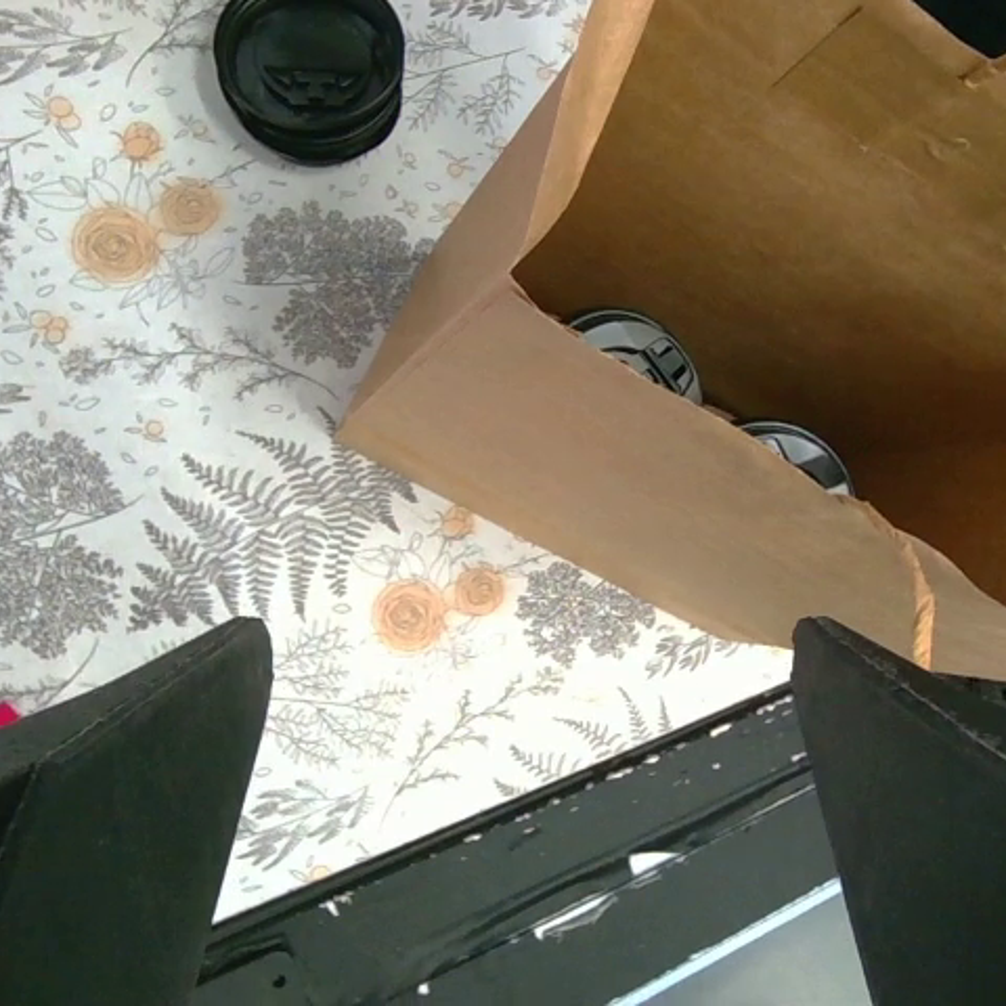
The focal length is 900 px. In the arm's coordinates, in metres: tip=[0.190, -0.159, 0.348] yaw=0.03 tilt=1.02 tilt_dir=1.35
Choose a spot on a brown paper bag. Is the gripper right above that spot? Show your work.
Brown paper bag: pixel (782, 179)
Where the gripper would land: (294, 610)
Gap right in the image ≈ 0.135 m
Gap up in the image ≈ 0.152 m
Image right, in the arm's axes = (cos(yaw), sin(yaw)) = (cos(0.03), sin(0.03)) = (1.000, 0.030)
Image up, in the arm's axes = (-sin(yaw), cos(yaw)) = (-0.030, 1.000)
Move = gap right × image right + gap up × image up = 0.135 × (1.000, 0.030) + 0.152 × (-0.030, 1.000) = (0.130, 0.156) m
New position = tip + move = (0.190, -0.159) + (0.130, 0.156) = (0.320, -0.003) m
Length of the move = √(0.130² + 0.156²) = 0.203 m
Lined up (within 0.02 m)? 0.203 ≥ 0.02, so no
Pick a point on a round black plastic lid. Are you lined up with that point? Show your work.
Round black plastic lid: pixel (307, 53)
Where the gripper would land: (294, 610)
Gap right in the image ≈ -0.008 m
Gap up in the image ≈ 0.280 m
Image right, in the arm's axes = (cos(yaw), sin(yaw)) = (cos(0.03), sin(0.03)) = (1.000, 0.030)
Image up, in the arm's axes = (-sin(yaw), cos(yaw)) = (-0.030, 1.000)
Move = gap right × image right + gap up × image up = -0.008 × (1.000, 0.030) + 0.280 × (-0.030, 1.000) = (-0.016, 0.280) m
New position = tip + move = (0.190, -0.159) + (-0.016, 0.280) = (0.174, 0.121) m
Length of the move = √((-0.016)² + 0.280²) = 0.280 m
Lined up (within 0.02 m)? 0.280 ≥ 0.02, so no
